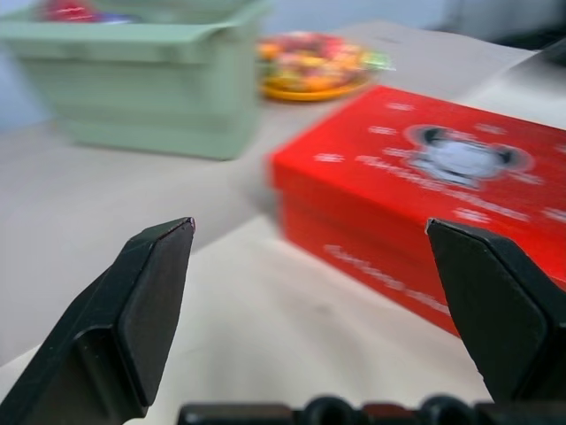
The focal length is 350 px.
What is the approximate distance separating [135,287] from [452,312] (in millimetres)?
77

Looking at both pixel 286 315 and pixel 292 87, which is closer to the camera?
pixel 286 315

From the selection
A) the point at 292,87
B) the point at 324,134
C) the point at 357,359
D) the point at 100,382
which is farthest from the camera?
the point at 292,87

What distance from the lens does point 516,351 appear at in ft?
0.217

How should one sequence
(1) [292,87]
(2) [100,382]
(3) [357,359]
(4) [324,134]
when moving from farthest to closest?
1. (1) [292,87]
2. (4) [324,134]
3. (3) [357,359]
4. (2) [100,382]

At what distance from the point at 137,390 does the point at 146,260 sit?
0.025 m

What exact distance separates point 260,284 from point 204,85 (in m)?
0.189

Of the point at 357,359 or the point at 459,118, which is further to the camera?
the point at 459,118

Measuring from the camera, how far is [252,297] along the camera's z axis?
0.243 m

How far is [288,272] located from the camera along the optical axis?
10.22 inches

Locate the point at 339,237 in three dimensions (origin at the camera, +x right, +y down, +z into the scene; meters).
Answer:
(0.038, 0.016, 0.236)

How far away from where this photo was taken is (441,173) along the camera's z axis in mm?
215

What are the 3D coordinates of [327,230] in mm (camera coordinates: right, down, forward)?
(30, 12, 241)

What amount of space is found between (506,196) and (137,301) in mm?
205

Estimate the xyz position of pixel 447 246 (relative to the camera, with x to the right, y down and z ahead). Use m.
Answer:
(0.044, 0.009, 0.094)

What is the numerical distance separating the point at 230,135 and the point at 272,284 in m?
0.173

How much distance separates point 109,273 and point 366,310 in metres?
0.193

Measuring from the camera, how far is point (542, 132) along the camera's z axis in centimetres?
24.4

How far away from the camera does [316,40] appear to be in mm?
500

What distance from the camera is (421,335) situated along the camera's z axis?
0.702ft

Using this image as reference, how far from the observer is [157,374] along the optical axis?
0.073 meters

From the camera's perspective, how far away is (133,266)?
69 mm

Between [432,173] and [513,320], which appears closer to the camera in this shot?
[513,320]
